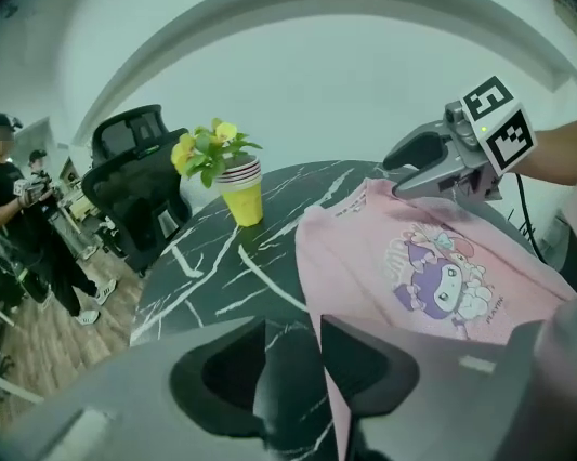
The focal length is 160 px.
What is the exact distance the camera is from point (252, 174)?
0.219m

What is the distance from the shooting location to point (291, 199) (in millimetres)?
334

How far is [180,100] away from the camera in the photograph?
760 millimetres

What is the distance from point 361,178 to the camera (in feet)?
1.319

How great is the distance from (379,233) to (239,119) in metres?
0.918

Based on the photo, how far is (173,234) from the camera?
0.837 meters

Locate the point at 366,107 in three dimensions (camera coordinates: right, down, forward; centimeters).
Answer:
(33.7, -54.1, 58.2)

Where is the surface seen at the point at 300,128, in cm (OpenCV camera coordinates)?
(5.7, -50.6, 73.6)

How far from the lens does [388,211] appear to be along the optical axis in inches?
10.24

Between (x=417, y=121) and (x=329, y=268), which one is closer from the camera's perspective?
(x=329, y=268)

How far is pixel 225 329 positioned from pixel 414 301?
184 mm

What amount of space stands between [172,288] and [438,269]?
344 millimetres

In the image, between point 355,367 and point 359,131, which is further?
point 359,131

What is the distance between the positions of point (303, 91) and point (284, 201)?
649 millimetres

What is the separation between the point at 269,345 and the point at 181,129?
87.3cm

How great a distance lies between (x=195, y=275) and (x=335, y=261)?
0.183 metres

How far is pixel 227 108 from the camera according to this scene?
0.754 metres

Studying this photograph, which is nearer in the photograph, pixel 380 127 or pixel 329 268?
pixel 329 268

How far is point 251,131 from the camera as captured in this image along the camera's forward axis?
0.812m

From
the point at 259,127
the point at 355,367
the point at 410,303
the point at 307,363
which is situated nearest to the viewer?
the point at 355,367

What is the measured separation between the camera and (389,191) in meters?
0.279

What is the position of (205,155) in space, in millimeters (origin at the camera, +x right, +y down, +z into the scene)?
(-107, -98, 189)

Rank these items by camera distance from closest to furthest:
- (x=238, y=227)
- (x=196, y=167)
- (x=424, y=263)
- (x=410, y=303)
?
(x=410, y=303), (x=424, y=263), (x=196, y=167), (x=238, y=227)
